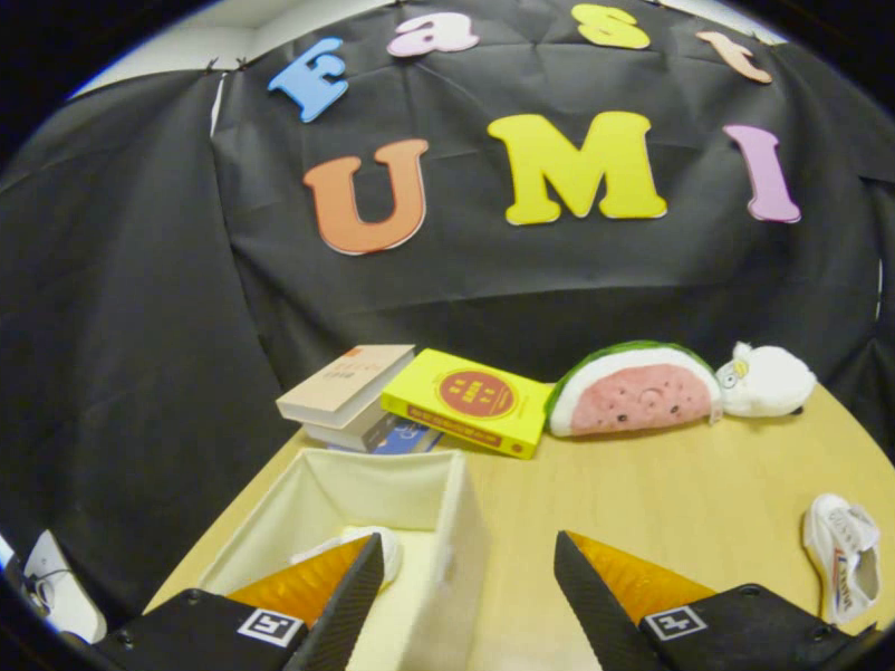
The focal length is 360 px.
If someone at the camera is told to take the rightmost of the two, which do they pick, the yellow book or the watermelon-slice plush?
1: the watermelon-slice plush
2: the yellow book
1
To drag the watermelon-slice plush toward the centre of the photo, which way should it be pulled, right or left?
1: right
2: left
2
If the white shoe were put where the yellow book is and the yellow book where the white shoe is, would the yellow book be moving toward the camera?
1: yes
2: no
1
